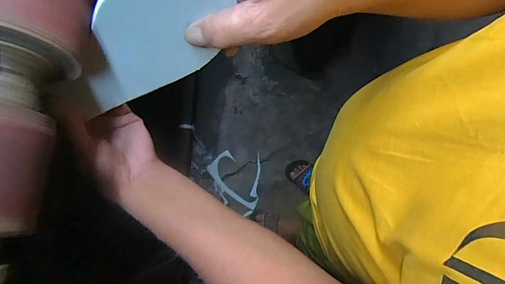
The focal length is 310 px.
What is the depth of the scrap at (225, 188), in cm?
128.6
